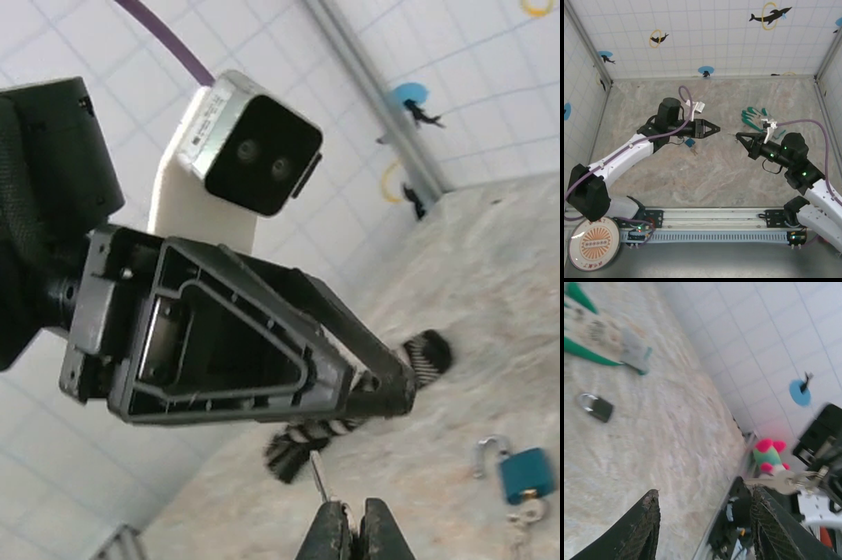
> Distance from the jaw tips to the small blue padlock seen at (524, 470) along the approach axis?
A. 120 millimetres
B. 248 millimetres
B. 248 millimetres
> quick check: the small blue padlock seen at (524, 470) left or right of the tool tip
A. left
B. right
B. right
